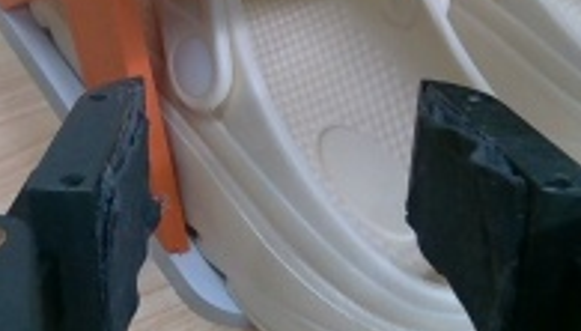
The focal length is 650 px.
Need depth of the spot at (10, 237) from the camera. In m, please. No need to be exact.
Maybe 0.07 m.
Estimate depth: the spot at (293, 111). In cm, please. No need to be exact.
Somewhere near 20 cm.
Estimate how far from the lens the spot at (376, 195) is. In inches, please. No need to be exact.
Looks like 8 in.
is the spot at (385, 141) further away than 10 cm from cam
Yes.
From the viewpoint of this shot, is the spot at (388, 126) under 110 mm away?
No.
